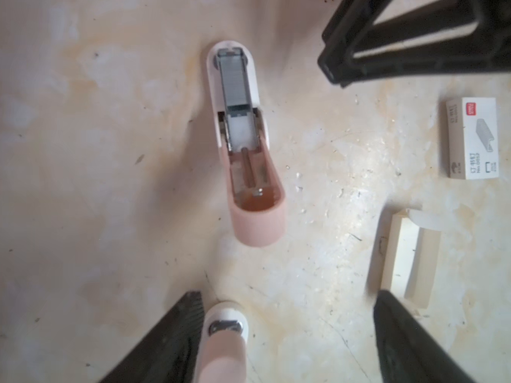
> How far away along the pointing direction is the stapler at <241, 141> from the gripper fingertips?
0.07 m
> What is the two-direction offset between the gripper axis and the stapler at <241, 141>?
left 0.02 m; up 0.03 m
